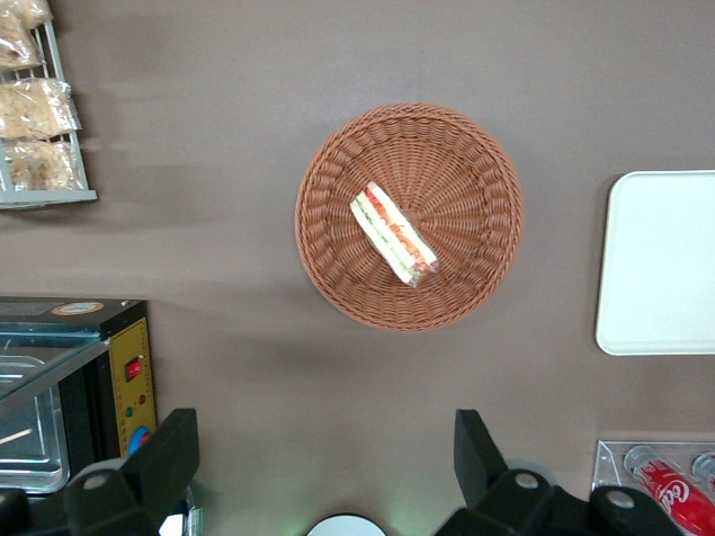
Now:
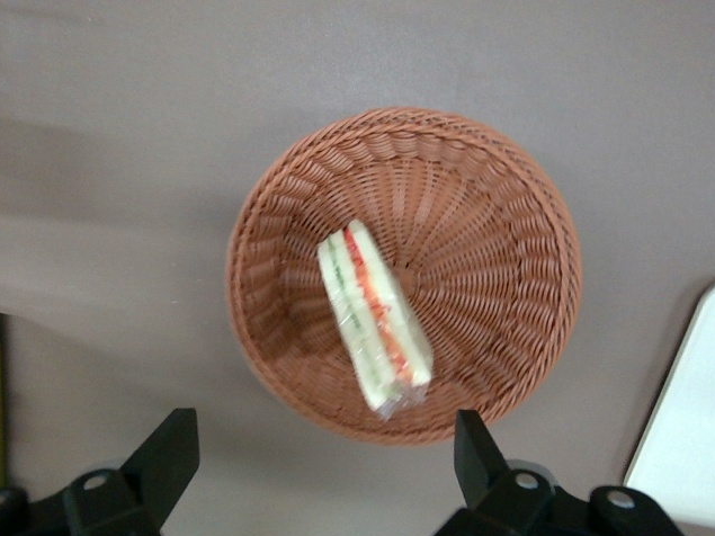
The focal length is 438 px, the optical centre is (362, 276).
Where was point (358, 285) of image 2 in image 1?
[381, 218]
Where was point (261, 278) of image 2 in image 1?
[317, 233]
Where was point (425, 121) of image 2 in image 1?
[401, 110]
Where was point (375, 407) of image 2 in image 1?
[406, 282]
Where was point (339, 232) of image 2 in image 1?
[362, 192]
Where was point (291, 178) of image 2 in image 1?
[326, 163]
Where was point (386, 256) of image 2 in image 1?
[395, 202]
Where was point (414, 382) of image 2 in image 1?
[427, 261]
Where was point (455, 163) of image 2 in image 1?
[426, 135]
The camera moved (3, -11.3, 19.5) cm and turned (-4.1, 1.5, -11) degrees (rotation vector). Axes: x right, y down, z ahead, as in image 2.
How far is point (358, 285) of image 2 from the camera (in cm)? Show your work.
Same point in image 1: (381, 218)
Lens distortion: small
Without the rotation = (381, 218) rotated by (4.1, -1.5, 11) degrees = (384, 190)
Disparity in y = 190 − 285 = -95 px
Pixels from centre = 190 − 276 = -86 px
Depth = (focal length × move down − pixels from centre × move ahead) / disparity = (438 × (-11.3) − (-86) × 19.5) / (-95) = (-4949.4 − (-1677)) / (-95) = -3272.4 / (-95) = 34.4 cm
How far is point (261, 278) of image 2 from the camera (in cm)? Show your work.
Same point in image 1: (317, 233)
Lens distortion: small
Without the rotation = (317, 233) rotated by (4.1, -1.5, 11) degrees = (317, 192)
Disparity in y = 192 − 278 = -86 px
Pixels from centre = 192 − 276 = -84 px
Depth = (focal length × move down − pixels from centre × move ahead) / disparity = (438 × (-11.3) − (-84) × 19.5) / (-86) = (-4949.4 − (-1638)) / (-86) = -3311.4 / (-86) = 38.5 cm
